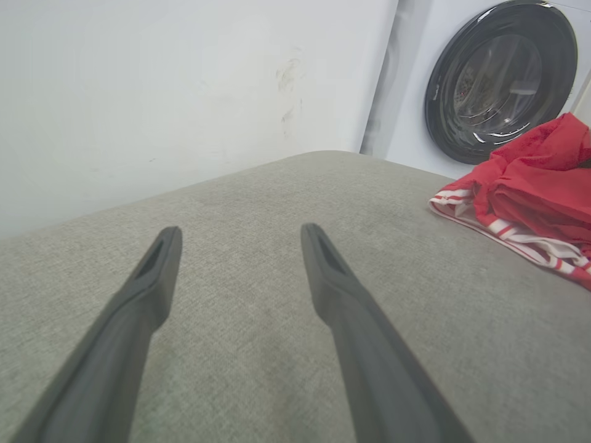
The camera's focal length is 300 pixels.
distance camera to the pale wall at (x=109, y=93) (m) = 0.377
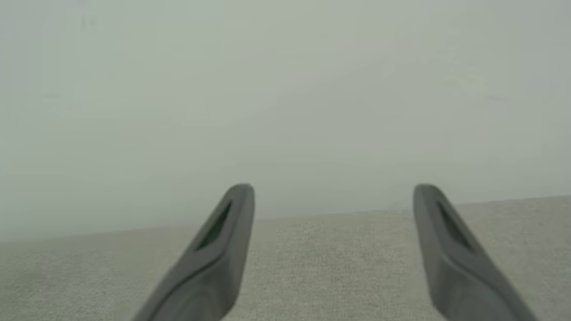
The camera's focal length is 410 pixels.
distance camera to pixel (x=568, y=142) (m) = 0.537
